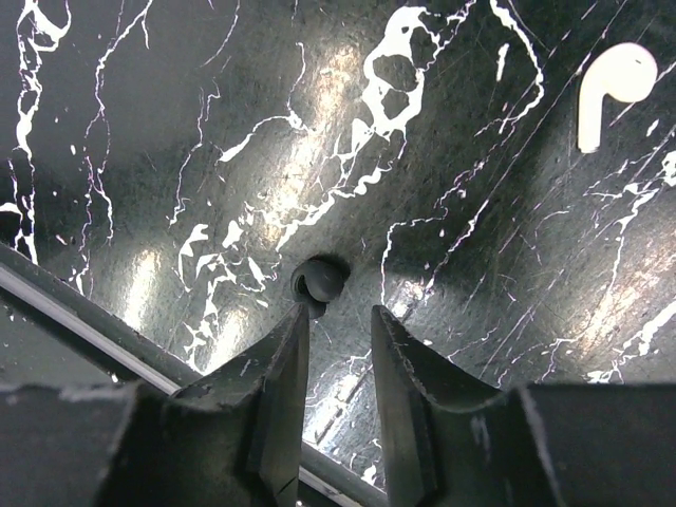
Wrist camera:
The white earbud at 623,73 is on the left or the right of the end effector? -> Hmm, right.
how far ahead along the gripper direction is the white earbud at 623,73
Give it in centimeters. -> Around 3.6 cm forward.
